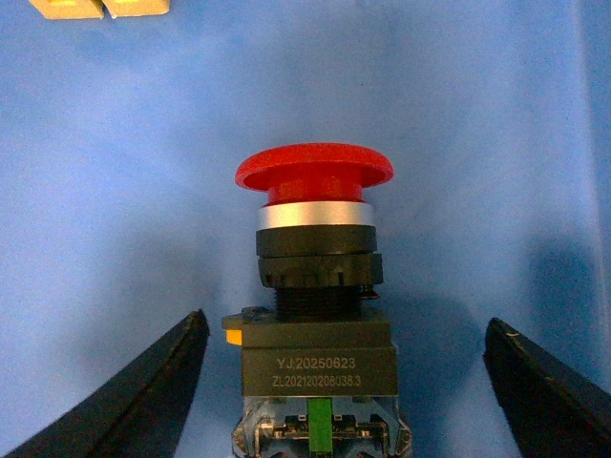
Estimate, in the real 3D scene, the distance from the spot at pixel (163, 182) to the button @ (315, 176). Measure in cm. The distance is about 5.7cm.
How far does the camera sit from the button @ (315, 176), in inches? The button @ (315, 176) sits about 3.2in away.
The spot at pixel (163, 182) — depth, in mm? 115mm or so.
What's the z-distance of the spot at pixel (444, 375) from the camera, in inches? About 4.0in.
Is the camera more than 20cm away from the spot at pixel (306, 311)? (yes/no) no
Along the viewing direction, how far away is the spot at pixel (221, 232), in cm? 11.3cm or so.
